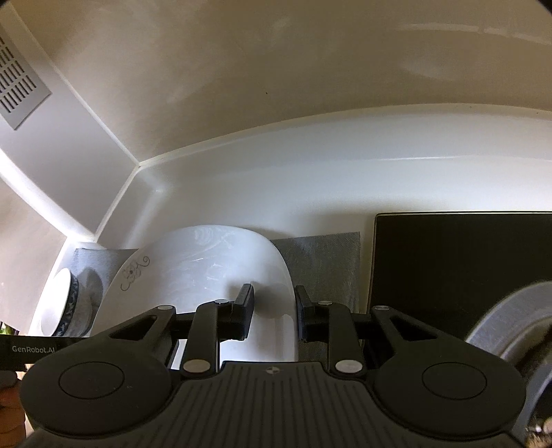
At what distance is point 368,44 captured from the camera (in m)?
0.166

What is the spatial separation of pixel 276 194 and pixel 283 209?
24mm

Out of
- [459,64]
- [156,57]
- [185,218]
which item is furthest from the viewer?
[185,218]

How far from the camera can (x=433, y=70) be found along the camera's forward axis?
0.163m

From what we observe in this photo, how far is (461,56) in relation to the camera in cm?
13.9

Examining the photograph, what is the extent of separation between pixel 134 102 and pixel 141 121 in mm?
33

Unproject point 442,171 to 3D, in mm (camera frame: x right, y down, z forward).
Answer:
(160, -57, 202)

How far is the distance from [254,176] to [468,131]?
0.797ft

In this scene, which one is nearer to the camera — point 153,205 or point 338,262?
point 338,262

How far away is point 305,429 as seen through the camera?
0.039m

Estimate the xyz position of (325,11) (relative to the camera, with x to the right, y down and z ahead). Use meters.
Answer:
(0.043, -0.178, 0.150)

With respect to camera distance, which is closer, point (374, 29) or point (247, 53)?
point (374, 29)

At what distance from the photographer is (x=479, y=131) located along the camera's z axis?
17.4cm

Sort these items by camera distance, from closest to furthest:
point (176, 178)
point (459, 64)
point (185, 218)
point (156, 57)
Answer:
point (459, 64), point (156, 57), point (185, 218), point (176, 178)

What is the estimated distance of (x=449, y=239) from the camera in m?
0.166

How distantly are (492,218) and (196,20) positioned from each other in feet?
1.023

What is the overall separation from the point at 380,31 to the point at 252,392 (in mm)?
243

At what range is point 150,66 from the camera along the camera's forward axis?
22.2 cm

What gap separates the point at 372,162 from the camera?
241mm

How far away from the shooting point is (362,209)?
220mm

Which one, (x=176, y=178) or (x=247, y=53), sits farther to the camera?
(x=176, y=178)

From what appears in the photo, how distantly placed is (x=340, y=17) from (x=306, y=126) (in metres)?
0.118

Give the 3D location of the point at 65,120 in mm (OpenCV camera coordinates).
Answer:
(-305, -164, 265)
